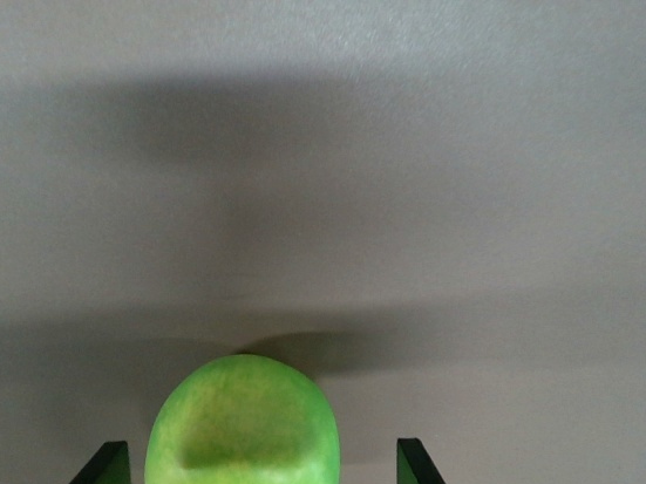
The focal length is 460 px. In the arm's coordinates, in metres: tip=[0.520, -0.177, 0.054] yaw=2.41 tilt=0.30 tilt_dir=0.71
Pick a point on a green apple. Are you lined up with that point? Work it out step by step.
Green apple: at (247, 455)
Spot straight below the gripper: (264, 439)
Error right in the image: about -0.006 m
Error up in the image: about -0.004 m
Image right, in the arm's axes = (cos(yaw), sin(yaw)) = (cos(2.41), sin(2.41)) = (-0.744, 0.668)
Image up, in the arm's axes = (-sin(yaw), cos(yaw)) = (-0.668, -0.744)
Move = error right * image right + error up * image up = -0.006 * (-0.744, 0.668) + (-0.004) * (-0.668, -0.744) = (0.007, -0.001) m
Goal = tip + move = (0.520, -0.177) + (0.007, -0.001) = (0.527, -0.178) m
Distance to move = sqrt(0.007^2 + (-0.001)^2) = 0.007 m
Lined up (within 0.02 m)? 0.007 < 0.02, so yes
